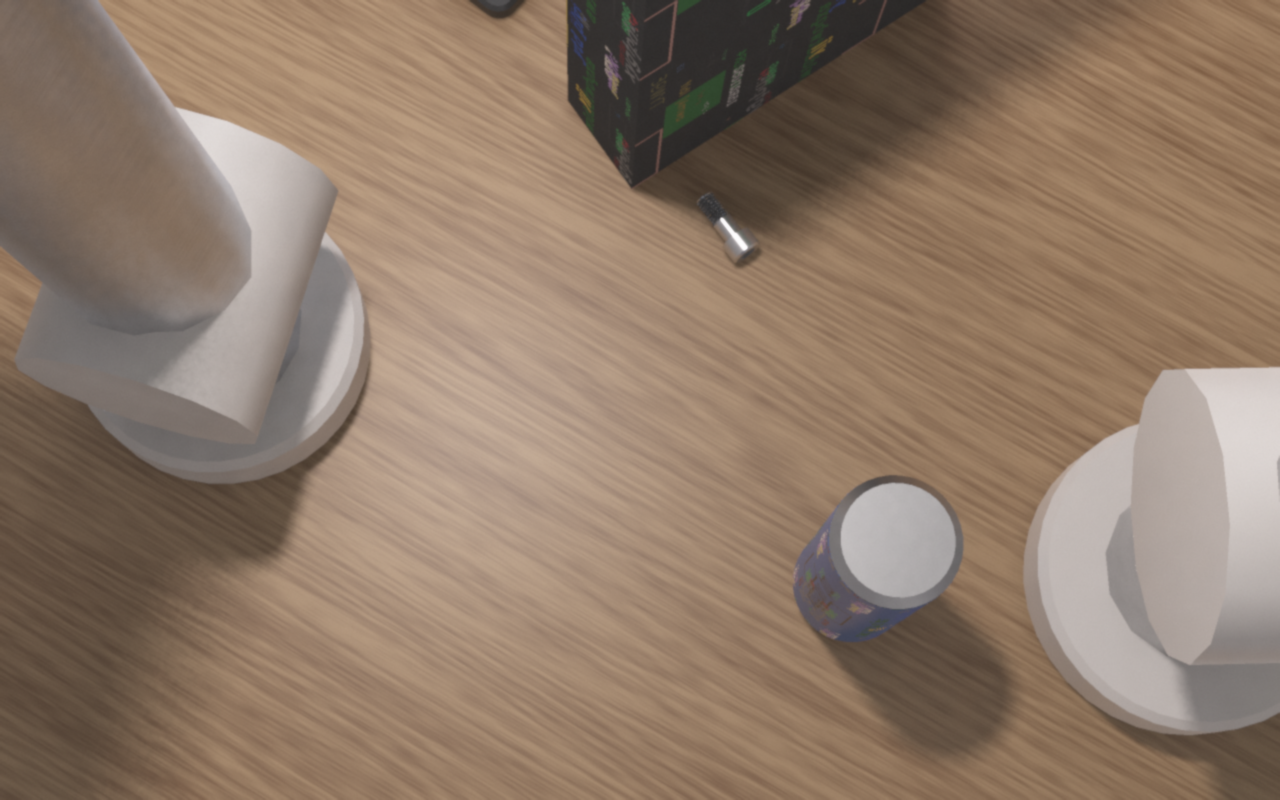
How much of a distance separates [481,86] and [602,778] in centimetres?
33.7

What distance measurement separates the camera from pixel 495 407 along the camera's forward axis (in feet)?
2.795

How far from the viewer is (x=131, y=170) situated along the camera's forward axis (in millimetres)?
585

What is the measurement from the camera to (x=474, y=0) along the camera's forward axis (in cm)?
89.2

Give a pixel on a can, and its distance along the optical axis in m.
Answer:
(878,558), 0.705 m

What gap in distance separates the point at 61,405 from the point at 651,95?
0.312 meters

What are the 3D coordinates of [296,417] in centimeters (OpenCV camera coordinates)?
(-15.4, 0.8, 81.2)

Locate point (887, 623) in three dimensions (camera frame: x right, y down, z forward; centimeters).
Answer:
(10.3, 9.3, 75.7)

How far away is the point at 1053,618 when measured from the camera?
2.638ft

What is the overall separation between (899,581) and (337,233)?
33.2 centimetres

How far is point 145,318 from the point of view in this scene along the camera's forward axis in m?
0.678

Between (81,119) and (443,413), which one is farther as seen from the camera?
(443,413)

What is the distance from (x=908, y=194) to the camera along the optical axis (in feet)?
2.897

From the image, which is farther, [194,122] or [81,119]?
[194,122]

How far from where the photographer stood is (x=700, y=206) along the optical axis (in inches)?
34.25

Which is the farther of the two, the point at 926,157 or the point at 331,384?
the point at 926,157

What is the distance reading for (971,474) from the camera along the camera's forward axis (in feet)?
2.794

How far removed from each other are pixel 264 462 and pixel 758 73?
0.943ft
